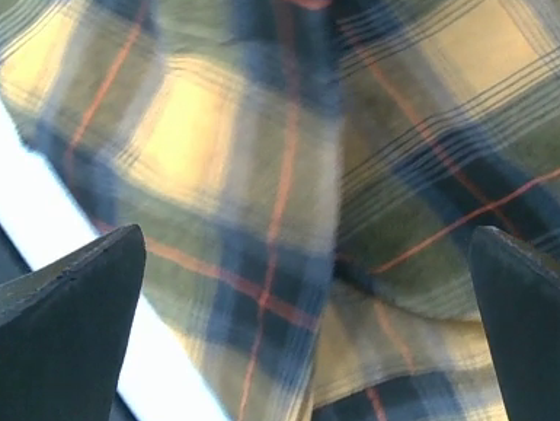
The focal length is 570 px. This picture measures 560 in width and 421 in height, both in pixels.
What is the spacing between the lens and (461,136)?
0.25m

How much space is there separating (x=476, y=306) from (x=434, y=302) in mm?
20

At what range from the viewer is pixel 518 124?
9.68 inches

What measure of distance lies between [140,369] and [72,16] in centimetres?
20.2

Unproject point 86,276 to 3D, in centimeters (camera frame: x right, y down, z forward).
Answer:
(-3.9, 1.3, 11.4)

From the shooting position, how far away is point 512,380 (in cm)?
12.0

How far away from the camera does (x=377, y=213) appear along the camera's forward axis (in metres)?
0.27

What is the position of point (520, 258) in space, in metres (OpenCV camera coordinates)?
(0.049, 0.010, 0.114)

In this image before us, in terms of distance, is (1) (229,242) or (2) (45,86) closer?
(1) (229,242)

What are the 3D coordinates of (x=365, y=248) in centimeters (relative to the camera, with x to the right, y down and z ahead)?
(4.1, 1.8, 27.6)

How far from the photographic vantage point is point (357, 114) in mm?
261

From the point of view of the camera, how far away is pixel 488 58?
251mm

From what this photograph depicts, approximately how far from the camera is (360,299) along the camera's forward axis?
0.28 metres

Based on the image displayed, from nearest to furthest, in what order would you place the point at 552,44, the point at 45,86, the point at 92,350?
the point at 92,350 → the point at 552,44 → the point at 45,86

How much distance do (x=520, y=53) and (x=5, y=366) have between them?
24.1 centimetres

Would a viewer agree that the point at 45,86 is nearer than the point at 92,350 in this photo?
No

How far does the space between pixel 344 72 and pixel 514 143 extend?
3.32 inches

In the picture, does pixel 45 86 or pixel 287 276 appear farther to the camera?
pixel 45 86

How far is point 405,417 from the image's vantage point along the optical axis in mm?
277

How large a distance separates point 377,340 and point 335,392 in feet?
0.11

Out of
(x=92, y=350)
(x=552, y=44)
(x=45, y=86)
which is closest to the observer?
(x=92, y=350)

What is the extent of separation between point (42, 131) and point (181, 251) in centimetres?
12.1

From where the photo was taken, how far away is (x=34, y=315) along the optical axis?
9.4 cm
